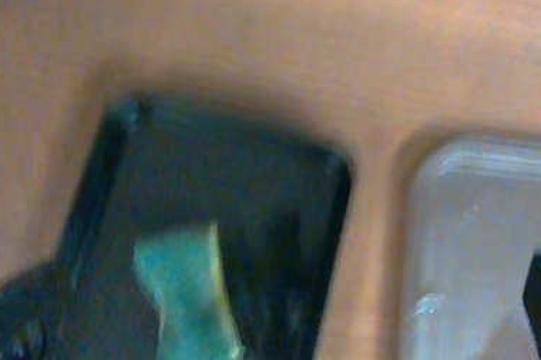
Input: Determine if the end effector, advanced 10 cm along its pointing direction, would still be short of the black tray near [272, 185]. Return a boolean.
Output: True
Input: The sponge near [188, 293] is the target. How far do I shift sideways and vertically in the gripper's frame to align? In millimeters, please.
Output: 86 mm left, 203 mm down.
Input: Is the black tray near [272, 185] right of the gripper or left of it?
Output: Left.
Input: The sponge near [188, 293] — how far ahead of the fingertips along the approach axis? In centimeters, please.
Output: Approx. 18.4 cm.
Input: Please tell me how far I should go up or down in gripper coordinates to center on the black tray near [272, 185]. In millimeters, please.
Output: 150 mm down.
